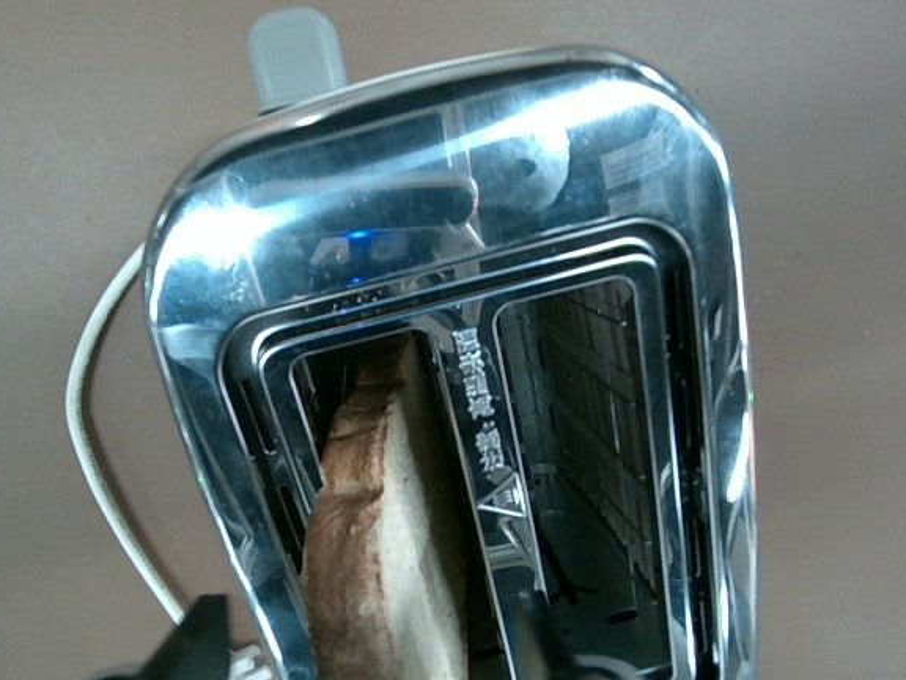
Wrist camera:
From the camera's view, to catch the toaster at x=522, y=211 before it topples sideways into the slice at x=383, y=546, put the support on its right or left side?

Left.

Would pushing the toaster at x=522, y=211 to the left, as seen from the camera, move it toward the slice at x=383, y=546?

Yes.

